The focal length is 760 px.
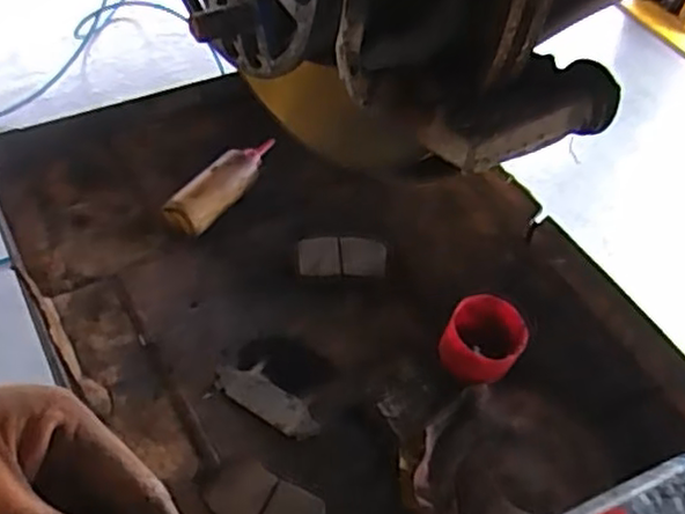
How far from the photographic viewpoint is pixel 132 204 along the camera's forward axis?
0.737 meters

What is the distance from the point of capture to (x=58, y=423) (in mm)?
246

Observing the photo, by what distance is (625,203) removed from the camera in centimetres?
188.1

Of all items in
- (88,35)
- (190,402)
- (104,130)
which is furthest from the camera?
(88,35)

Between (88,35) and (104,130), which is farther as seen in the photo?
(88,35)

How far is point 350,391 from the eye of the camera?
63.8 cm

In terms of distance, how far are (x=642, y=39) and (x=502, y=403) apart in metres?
1.896

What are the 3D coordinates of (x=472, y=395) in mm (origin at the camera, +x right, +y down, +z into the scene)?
(108, 115, 628)

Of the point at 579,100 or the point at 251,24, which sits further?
the point at 251,24

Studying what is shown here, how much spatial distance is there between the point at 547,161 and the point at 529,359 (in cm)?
130.6

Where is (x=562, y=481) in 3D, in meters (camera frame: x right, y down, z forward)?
(0.169, 0.172, 0.583)

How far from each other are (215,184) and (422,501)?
0.343m

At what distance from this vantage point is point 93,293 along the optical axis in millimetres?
674

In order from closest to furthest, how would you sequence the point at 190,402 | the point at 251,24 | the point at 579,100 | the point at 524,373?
the point at 579,100, the point at 251,24, the point at 190,402, the point at 524,373

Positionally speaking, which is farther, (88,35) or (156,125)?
(88,35)

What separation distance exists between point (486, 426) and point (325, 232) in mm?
235

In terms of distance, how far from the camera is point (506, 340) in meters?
0.627

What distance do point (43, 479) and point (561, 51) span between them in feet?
6.835

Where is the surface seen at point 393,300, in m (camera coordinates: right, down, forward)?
(0.047, 0.040, 0.694)

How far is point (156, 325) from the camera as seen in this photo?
0.656 meters

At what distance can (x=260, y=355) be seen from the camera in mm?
648

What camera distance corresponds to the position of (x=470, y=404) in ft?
2.048

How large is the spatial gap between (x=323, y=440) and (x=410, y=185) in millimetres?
272
